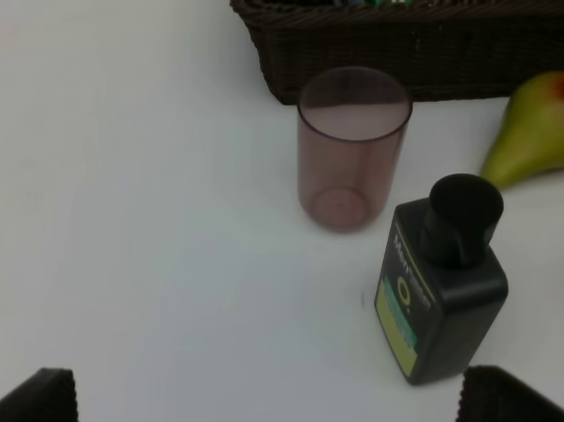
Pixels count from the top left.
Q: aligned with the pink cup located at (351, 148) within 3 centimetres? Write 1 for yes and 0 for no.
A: 0
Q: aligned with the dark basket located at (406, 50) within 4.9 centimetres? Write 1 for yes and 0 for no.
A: 0
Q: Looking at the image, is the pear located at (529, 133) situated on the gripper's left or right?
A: right
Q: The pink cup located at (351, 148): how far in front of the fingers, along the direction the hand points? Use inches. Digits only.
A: 9.0
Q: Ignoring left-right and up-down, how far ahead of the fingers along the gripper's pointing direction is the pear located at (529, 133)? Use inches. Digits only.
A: 11.5
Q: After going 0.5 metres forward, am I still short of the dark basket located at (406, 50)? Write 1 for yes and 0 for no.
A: 0
